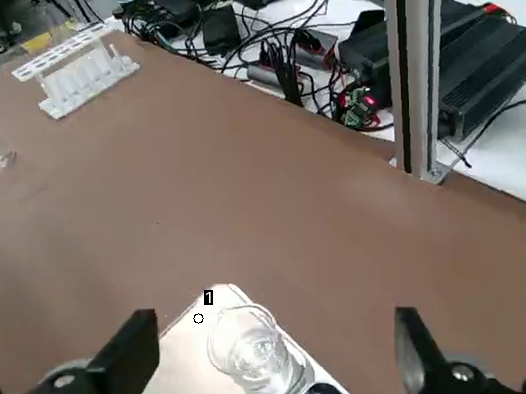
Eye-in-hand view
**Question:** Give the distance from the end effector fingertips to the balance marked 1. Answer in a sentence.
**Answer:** The balance marked 1 is located 296 millimeters from the end effector's fingertips.

